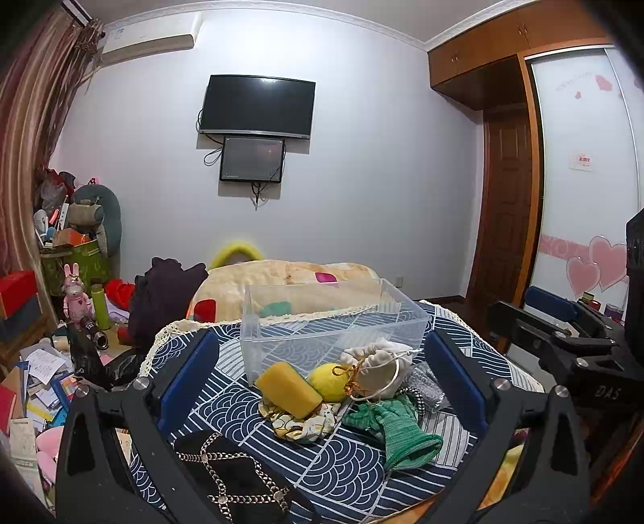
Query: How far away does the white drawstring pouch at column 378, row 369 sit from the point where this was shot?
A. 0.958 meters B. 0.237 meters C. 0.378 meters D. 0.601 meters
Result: B
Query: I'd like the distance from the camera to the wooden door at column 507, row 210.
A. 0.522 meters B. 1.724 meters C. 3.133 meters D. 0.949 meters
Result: B
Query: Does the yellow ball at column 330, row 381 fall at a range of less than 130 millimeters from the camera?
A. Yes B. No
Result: B
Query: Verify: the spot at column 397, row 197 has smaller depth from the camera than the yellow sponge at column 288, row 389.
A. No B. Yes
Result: A
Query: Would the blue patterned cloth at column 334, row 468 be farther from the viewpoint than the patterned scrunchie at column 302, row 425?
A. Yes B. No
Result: B
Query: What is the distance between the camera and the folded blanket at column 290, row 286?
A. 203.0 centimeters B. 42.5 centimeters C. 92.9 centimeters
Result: B
